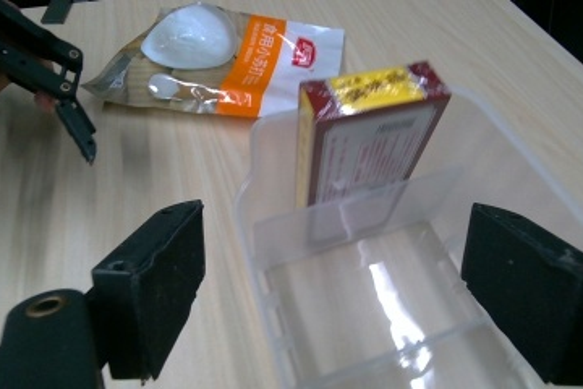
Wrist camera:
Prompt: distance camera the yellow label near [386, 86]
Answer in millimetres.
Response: Looks like 144 millimetres.

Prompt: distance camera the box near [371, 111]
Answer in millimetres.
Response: Looks like 139 millimetres.

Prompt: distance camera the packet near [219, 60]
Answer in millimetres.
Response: Looks like 319 millimetres.

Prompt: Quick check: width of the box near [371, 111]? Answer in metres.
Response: Just about 0.062 metres.

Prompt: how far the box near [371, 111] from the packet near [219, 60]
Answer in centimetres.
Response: ~22.5 centimetres

